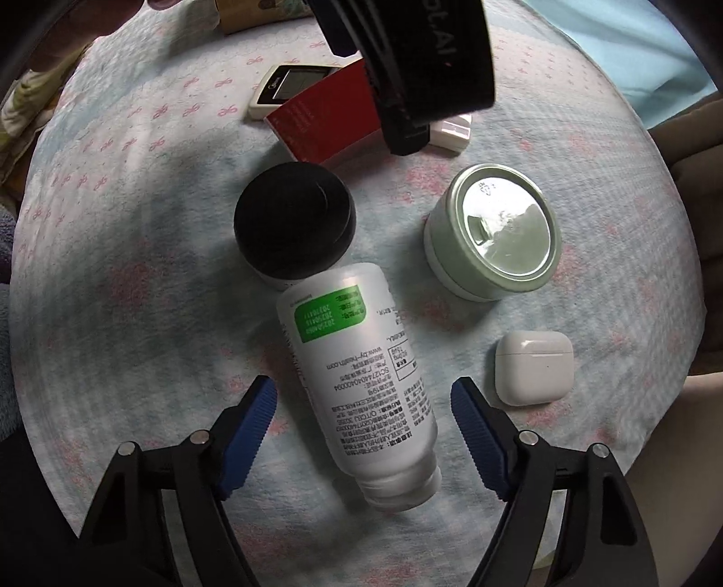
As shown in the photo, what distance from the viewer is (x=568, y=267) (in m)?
0.158

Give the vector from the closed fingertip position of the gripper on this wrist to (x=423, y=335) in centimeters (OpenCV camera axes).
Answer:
(3.1, -2.3, 1.3)

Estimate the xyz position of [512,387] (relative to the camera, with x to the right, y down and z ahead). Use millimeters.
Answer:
(84, 44, 135)

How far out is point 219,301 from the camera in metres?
0.129

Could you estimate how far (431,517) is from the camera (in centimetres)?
12.7

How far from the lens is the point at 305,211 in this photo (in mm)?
104

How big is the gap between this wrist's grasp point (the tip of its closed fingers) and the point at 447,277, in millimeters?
68

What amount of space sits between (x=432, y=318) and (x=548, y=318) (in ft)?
0.279

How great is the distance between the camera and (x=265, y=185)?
0.341ft

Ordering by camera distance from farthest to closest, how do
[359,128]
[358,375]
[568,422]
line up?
[568,422] > [359,128] > [358,375]

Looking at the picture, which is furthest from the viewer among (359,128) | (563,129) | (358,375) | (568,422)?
(563,129)

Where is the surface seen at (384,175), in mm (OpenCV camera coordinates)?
(13, -80, 151)

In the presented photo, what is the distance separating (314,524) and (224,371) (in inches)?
3.89

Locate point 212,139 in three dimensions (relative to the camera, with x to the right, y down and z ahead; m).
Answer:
(-0.101, -0.114, 0.140)

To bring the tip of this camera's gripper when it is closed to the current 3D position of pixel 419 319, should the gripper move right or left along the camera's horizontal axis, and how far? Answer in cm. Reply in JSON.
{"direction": "right", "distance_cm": 2.9}

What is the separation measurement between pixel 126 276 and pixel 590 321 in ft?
1.036

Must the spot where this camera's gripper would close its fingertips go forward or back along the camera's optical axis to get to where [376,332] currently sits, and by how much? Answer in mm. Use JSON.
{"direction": "back", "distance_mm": 26}

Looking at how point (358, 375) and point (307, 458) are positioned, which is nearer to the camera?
point (358, 375)

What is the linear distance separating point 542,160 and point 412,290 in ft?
0.541

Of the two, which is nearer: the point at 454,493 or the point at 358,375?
the point at 358,375

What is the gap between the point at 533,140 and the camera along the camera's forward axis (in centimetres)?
16.8

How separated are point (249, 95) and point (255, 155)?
0.069 meters

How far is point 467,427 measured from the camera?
94 millimetres

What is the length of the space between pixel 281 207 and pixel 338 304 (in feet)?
0.152

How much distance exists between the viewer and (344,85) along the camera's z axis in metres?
0.106

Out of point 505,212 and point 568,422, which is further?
point 568,422

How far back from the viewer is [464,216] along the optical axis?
0.111 meters
